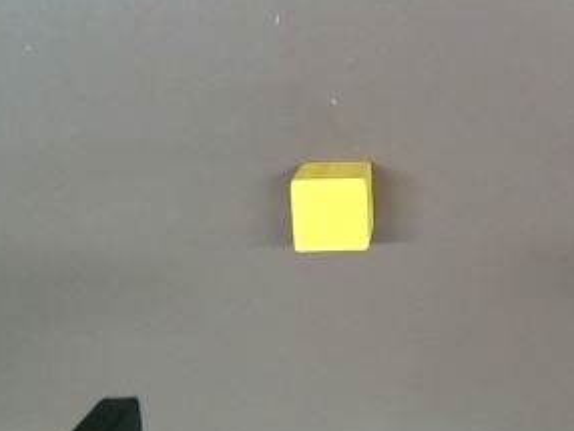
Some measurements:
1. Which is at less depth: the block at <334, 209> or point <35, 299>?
The block at <334, 209> is nearer the lens.
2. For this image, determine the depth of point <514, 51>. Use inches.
19.9 inches from the camera.
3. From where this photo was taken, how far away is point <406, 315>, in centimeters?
Estimated at 57.9 centimeters.
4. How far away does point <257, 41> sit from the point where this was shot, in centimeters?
Looks like 53.6 centimeters.
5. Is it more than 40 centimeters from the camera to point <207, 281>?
Yep
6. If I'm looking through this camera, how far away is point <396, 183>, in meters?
0.549 meters or so.
